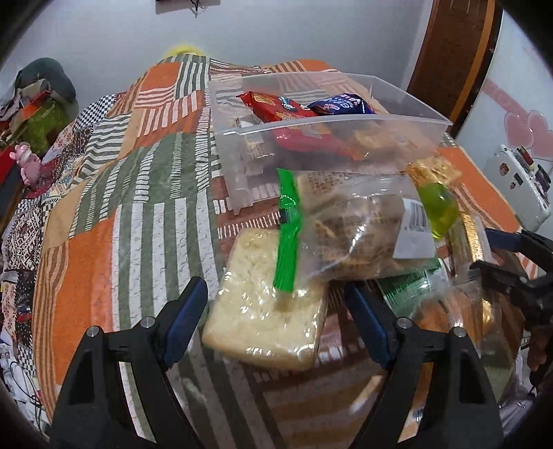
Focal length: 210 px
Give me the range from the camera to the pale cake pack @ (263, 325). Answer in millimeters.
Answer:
The camera is 93 millimeters from the pale cake pack @ (263, 325).
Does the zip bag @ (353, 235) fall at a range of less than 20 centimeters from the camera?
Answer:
Yes
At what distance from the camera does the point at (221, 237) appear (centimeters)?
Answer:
About 16.4 centimeters from the camera.
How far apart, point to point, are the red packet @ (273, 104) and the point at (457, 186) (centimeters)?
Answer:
It comes to 26.0 centimeters.
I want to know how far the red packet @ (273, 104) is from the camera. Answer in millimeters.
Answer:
202 millimeters or so.
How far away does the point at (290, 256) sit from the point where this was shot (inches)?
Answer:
The camera is 3.9 inches from the point at (290, 256).
